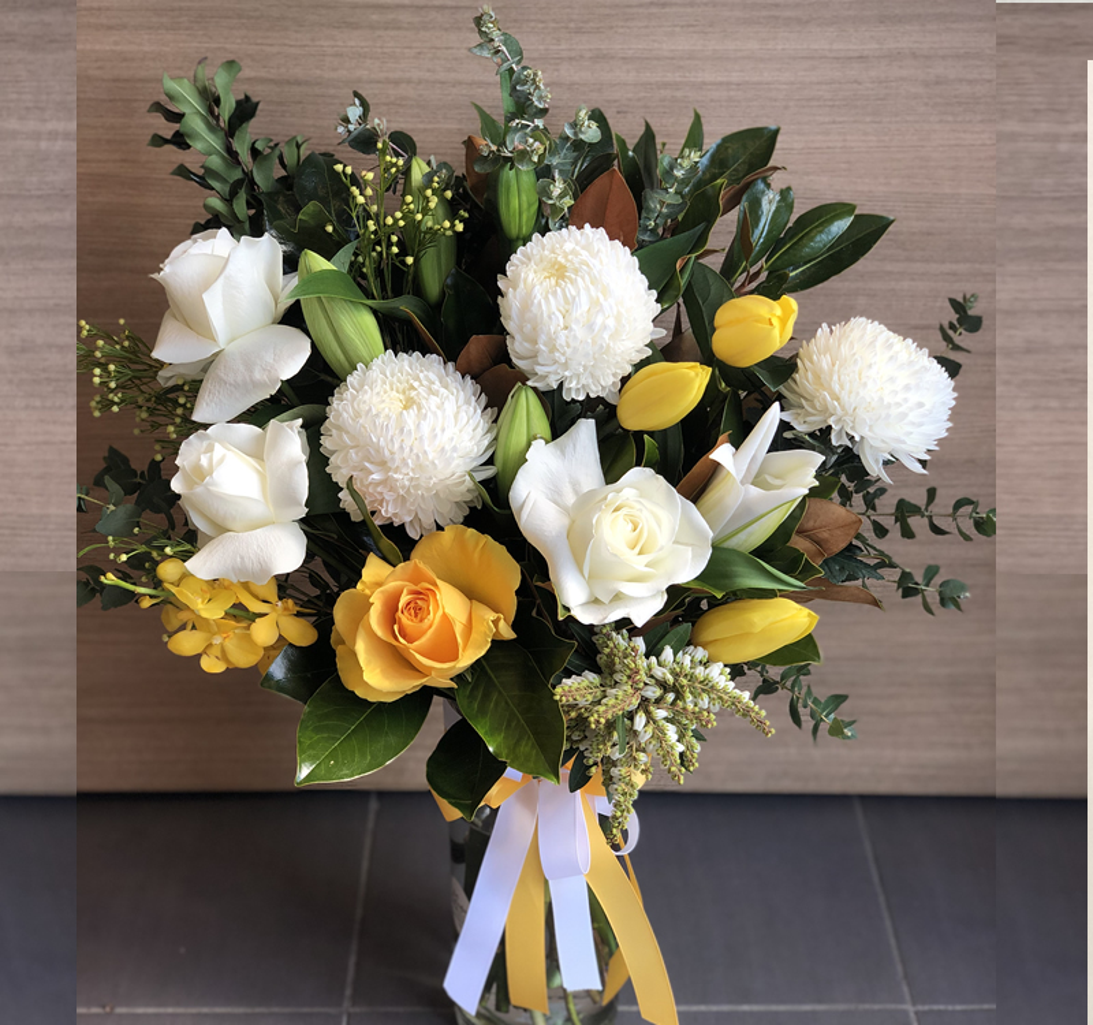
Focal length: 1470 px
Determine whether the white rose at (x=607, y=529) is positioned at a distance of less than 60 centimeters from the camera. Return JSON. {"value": false}
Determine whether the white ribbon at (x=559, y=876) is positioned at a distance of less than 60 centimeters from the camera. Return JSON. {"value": false}
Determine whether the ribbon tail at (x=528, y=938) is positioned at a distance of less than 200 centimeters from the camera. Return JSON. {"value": true}
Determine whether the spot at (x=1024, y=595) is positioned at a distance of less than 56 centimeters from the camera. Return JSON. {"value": false}
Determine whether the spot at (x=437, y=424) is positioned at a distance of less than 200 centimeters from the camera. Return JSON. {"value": true}
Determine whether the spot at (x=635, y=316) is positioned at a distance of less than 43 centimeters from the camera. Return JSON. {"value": false}
